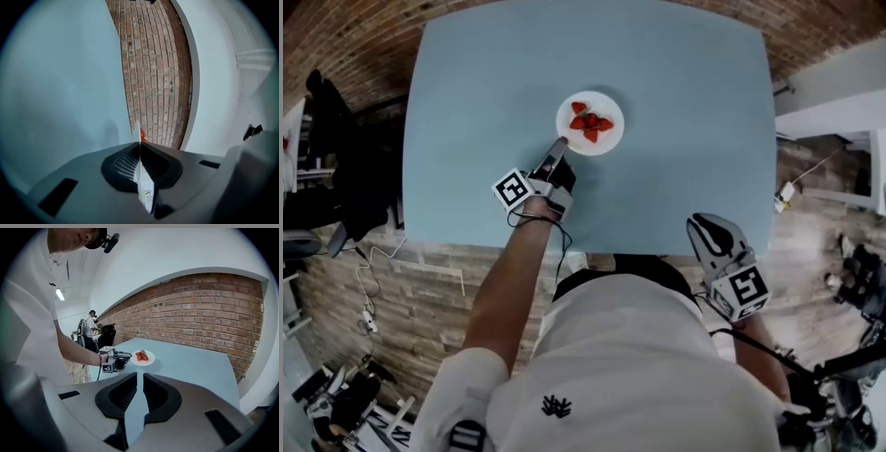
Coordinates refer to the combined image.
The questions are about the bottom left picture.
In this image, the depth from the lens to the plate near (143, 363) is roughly thirty-five centimetres.
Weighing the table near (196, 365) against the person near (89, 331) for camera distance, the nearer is the table.
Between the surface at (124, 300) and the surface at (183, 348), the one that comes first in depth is the surface at (183, 348).
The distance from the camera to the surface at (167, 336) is seventy-two centimetres.
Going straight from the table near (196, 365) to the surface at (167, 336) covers forty-four centimetres.
